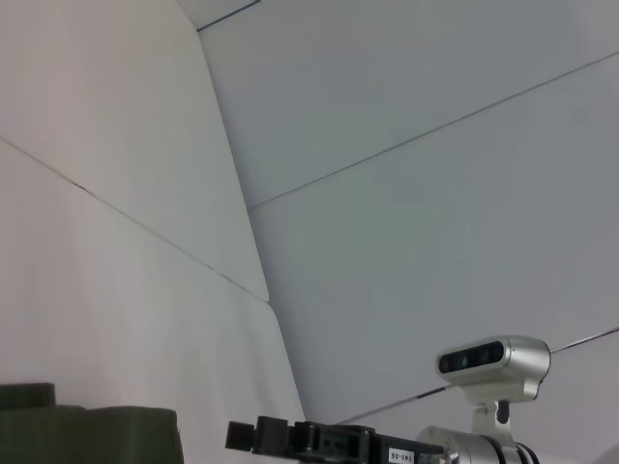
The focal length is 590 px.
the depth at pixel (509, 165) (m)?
0.884m
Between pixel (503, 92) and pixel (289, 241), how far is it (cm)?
40.5cm
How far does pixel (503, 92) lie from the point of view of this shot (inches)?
36.0in
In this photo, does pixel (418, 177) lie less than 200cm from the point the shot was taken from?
Yes
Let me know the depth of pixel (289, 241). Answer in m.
0.957m
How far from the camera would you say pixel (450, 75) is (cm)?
94.7cm
